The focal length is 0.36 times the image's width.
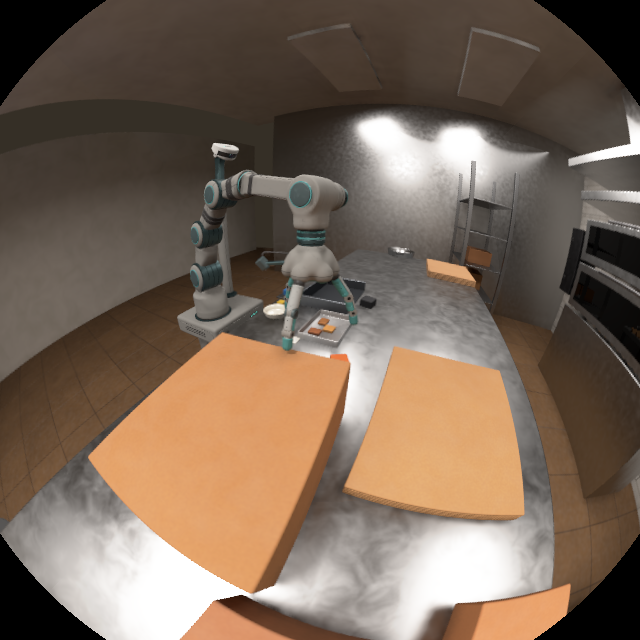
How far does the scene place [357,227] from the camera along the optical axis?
11.663 feet

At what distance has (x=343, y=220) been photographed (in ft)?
11.790

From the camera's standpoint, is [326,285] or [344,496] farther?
[326,285]

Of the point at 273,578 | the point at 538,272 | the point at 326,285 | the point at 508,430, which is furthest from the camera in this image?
the point at 538,272

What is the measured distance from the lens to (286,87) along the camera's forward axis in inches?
79.33

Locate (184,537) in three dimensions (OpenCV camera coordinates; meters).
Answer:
(-0.152, 0.244, 0.144)

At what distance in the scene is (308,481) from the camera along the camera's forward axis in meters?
0.250

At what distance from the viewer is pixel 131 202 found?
9.273 ft

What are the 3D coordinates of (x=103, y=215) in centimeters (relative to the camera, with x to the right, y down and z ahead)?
(-365.6, -176.5, 240.0)

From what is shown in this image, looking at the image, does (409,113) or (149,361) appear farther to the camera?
(409,113)

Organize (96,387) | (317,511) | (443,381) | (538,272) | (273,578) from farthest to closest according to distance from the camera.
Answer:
(538,272) > (96,387) > (443,381) > (317,511) > (273,578)

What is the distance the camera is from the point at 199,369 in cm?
40.9

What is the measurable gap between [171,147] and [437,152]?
192.10 inches

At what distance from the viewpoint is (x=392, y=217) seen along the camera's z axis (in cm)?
325.2

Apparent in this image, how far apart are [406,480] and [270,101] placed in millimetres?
4377

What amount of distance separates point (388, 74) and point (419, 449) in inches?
134.60

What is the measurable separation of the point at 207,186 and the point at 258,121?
4.453m

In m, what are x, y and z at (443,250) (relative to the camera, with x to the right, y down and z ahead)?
(1.915, -1.077, 3.135)

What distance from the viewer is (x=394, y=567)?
20.5cm

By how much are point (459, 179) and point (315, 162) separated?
233.1 centimetres

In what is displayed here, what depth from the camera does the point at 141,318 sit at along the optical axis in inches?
107.23

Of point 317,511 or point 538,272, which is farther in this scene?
point 538,272

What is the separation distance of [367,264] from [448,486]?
1.631m
